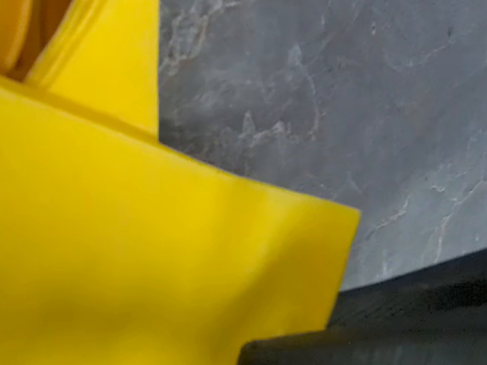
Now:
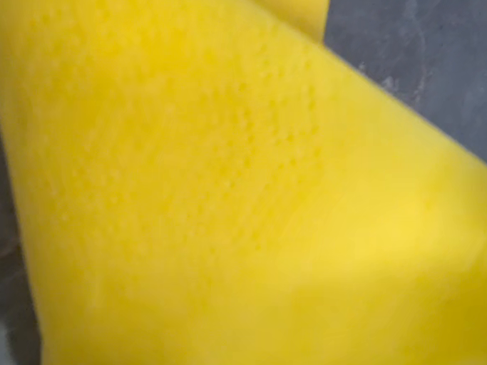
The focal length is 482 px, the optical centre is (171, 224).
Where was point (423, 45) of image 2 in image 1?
[312, 89]
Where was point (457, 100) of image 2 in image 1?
[356, 135]
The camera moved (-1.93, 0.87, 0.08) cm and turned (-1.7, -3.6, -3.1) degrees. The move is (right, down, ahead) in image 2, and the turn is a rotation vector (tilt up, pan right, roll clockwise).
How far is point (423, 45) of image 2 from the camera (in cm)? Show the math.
In image 1: (312, 89)
Lens distortion: small, but non-square pixels can throw off triangulation
Estimated depth ≈ 13.8 cm
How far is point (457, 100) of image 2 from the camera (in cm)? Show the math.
In image 1: (356, 135)
Lens distortion: small, but non-square pixels can throw off triangulation
Estimated depth ≈ 15.9 cm
